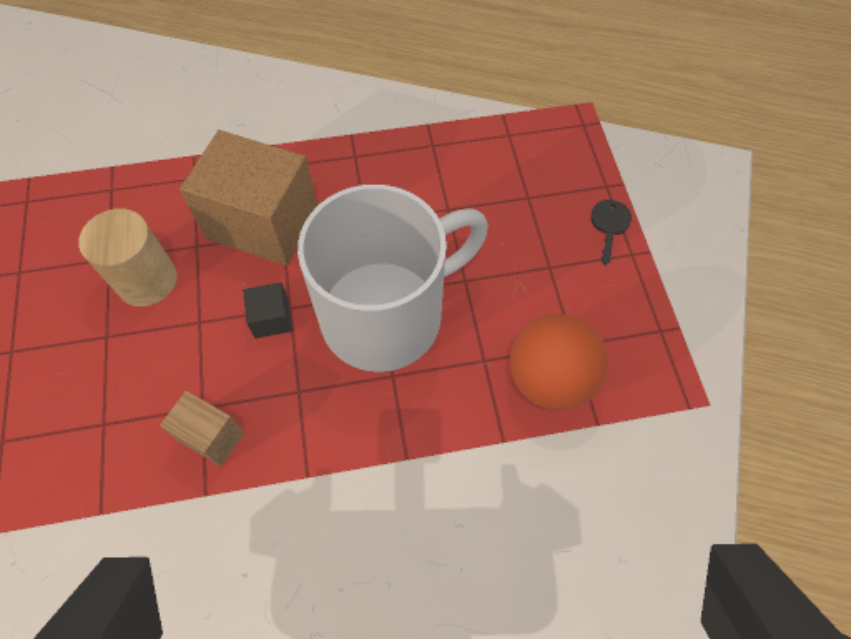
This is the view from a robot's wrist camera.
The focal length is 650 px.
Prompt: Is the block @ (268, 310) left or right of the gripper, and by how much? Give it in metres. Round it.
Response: left 0.10m

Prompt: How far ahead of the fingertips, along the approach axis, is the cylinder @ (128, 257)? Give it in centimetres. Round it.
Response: 29cm

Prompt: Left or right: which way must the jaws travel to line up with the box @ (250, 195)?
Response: left

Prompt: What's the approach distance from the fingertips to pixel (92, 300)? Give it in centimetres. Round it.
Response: 33cm

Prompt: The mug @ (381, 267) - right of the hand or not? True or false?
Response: false

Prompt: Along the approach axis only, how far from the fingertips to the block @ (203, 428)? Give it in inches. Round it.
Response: 9in

